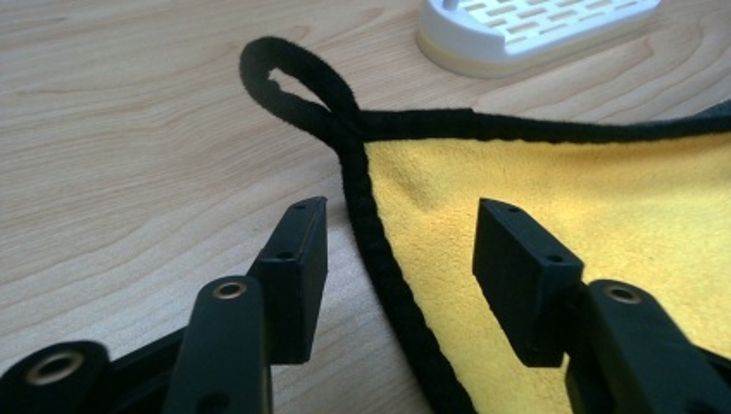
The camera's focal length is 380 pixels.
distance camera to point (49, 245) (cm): 13.0
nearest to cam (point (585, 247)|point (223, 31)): point (585, 247)
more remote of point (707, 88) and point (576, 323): point (707, 88)
